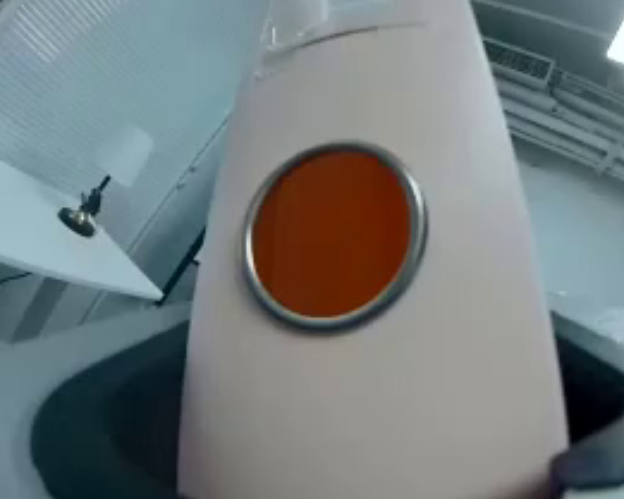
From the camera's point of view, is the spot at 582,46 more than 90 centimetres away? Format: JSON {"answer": true}
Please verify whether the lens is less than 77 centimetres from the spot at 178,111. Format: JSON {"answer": false}
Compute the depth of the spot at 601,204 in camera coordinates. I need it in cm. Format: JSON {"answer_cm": 230.5}
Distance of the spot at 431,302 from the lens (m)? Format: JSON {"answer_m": 0.077}
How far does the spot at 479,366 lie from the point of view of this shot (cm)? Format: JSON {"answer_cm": 7.1}
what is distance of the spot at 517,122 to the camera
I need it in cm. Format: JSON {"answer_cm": 218.9}
